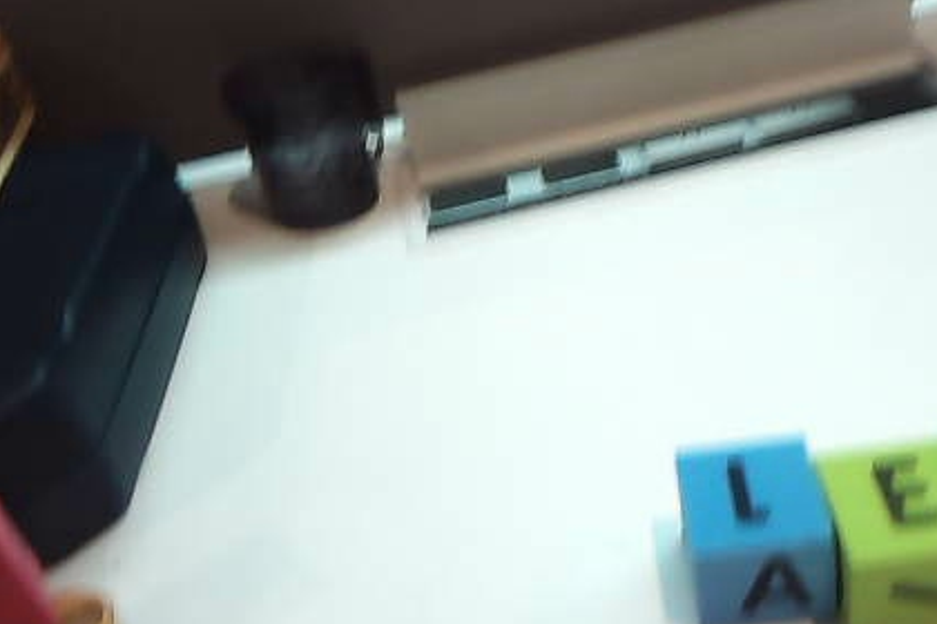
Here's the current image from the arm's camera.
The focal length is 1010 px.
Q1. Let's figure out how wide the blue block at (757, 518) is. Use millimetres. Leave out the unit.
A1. 50

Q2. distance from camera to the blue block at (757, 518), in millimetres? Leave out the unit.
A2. 357

